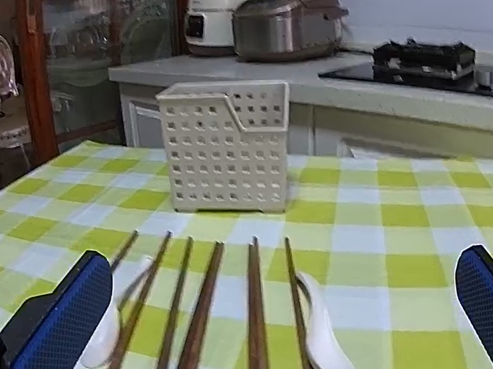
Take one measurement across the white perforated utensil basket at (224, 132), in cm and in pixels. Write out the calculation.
Physical span ≈ 14.3 cm
Edges: (165, 146), (286, 146)
Span in pixels = 286 − 165 = 121 px
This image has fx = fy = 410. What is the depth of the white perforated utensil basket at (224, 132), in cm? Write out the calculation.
Distance = focal length × physical span / span in pixels = 410 × 14.3 / 121 = 48.5 cm
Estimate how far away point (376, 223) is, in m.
0.467
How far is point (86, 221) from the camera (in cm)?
47.2
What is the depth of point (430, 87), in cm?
75.1
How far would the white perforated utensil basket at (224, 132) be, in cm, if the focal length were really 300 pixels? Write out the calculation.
Distance = focal length × physical span / span in pixels = 300 × 14.3 / 121 = 35.5 cm
